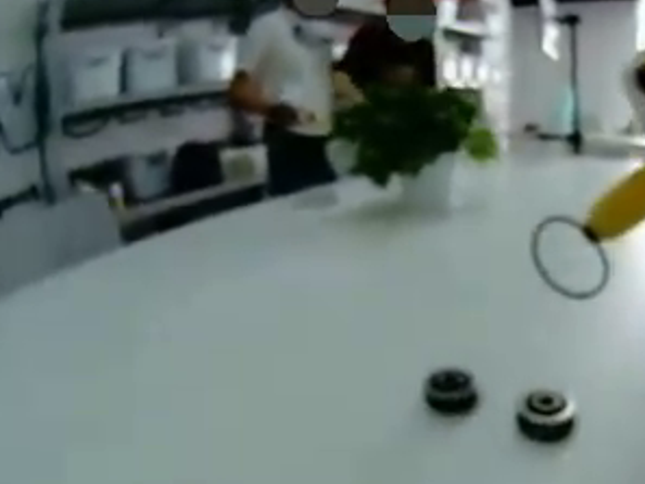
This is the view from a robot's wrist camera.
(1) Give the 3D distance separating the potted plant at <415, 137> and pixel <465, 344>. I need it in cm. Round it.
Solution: My estimate is 60 cm.
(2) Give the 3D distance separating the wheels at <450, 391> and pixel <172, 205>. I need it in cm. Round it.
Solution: My estimate is 221 cm.
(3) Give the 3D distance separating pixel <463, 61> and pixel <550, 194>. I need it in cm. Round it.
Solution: My estimate is 353 cm.
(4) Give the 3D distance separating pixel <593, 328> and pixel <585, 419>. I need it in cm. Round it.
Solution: My estimate is 15 cm.
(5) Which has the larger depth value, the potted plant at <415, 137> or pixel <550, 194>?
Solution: Pixel <550, 194> is farther.
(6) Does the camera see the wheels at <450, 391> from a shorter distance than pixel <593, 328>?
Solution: yes
